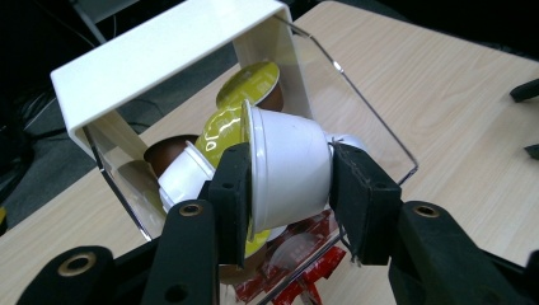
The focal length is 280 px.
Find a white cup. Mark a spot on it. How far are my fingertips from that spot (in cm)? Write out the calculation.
Where the fingertips would meet: at (294, 168), depth ≈ 11.2 cm
White cup: at (190, 170), depth ≈ 14.6 cm
Forward = object depth - fingertip depth = 14.6 - 11.2 = 3.4 cm
Right of the fingertips ≈ -5.2 cm
Down from the fingertips ≈ 0.3 cm
Total distance = √(forward² + right² + down²) = √(3.4² + (-5.2)² + 0.3²) = 6.2 cm
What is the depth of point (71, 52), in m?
1.573
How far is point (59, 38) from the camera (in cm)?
149.9
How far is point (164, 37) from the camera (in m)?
0.164
